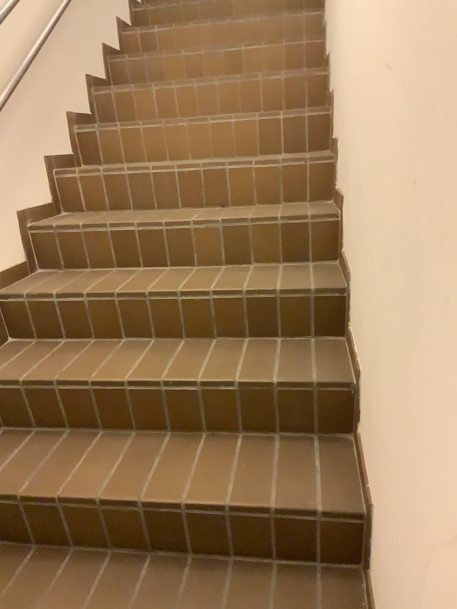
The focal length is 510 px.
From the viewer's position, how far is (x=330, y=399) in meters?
1.37

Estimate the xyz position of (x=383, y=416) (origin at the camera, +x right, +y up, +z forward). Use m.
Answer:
(0.28, -0.21, 0.89)

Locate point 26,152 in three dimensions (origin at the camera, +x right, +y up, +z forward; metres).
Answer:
(-0.77, 0.56, 1.94)

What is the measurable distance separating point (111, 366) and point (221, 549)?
1.97 feet

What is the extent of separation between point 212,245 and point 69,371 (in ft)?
2.24

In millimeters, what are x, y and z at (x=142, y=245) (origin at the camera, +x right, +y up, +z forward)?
(-317, 198, 1893)

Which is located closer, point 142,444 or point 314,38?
point 142,444

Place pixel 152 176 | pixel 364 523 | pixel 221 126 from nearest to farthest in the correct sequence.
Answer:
1. pixel 364 523
2. pixel 152 176
3. pixel 221 126

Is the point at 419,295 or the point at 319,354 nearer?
the point at 419,295

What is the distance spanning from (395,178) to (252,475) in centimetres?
83

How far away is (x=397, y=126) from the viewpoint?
749 millimetres

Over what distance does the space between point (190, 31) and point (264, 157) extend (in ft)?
4.89

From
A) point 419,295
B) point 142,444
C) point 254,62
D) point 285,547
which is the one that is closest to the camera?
point 419,295

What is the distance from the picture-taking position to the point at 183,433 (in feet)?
4.83

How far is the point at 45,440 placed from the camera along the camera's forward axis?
4.88 ft

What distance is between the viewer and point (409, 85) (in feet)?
2.18

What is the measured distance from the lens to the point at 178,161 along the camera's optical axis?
2107 mm

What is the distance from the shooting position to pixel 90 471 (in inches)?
52.4

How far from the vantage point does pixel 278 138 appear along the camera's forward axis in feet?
7.26

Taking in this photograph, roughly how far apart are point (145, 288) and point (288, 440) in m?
0.68

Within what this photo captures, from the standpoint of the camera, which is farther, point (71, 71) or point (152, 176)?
point (71, 71)

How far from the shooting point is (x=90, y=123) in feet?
7.93

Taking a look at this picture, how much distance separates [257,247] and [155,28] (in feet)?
6.70
